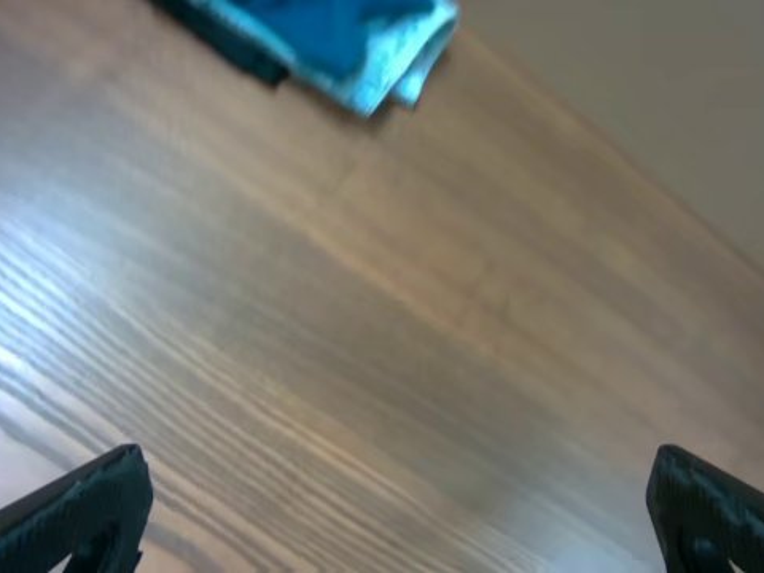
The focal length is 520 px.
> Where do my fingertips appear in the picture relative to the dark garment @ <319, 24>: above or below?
below
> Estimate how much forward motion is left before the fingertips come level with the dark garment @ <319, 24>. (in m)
0.436 meters
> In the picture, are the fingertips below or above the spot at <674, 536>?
above
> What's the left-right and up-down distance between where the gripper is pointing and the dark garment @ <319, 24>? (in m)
left by 0.075 meters; up by 0.081 meters
